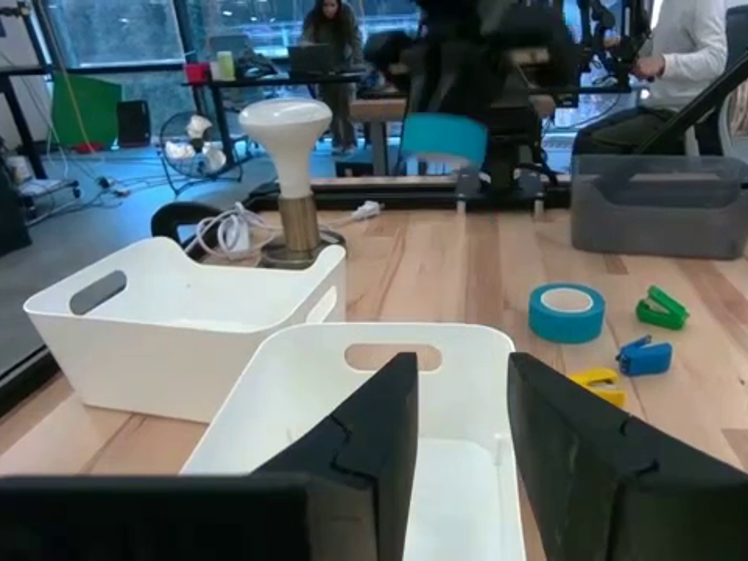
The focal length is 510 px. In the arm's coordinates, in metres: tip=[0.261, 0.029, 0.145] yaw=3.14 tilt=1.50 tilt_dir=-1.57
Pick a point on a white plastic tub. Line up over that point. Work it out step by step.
White plastic tub: at (155, 340)
Where the gripper would land: below the picture
Gap right in the picture ≈ -0.175 m
Gap up in the picture ≈ 0.174 m
Picture right, in the arm's axes = (cos(yaw), sin(yaw)) = (cos(3.14), sin(3.14)) = (-1.000, 0.002)
Picture up, in the arm's axes = (-sin(yaw), cos(yaw)) = (-0.002, -1.000)
Move = gap right · picture right + gap up · picture up = -0.175 · (-1.000, 0.002) + 0.174 · (-0.002, -1.000) = (0.175, -0.174) m
Goal = tip + move = (0.261, 0.029) + (0.175, -0.174) = (0.436, -0.145) m
Length of the move = √(0.175² + (-0.174)²) = 0.247 m
Lined up to begin with (within 0.02 m)? 0.247 ≥ 0.02, so no
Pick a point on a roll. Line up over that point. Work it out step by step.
Roll: at (566, 304)
Where the gripper would land: below the picture
Gap right in the picture ≈ 0.107 m
Gap up in the picture ≈ 0.285 m
Picture right, in the arm's axes = (cos(yaw), sin(yaw)) = (cos(3.14), sin(3.14)) = (-1.000, 0.002)
Picture up, in the arm's axes = (-sin(yaw), cos(yaw)) = (-0.002, -1.000)
Move = gap right · picture right + gap up · picture up = 0.107 · (-1.000, 0.002) + 0.285 · (-0.002, -1.000) = (-0.108, -0.285) m
Goal = tip + move = (0.261, 0.029) + (-0.108, -0.285) = (0.153, -0.256) m
Length of the move = √((-0.108)² + (-0.285)²) = 0.305 m
Lined up to begin with (within 0.02 m)? 0.305 ≥ 0.02, so no
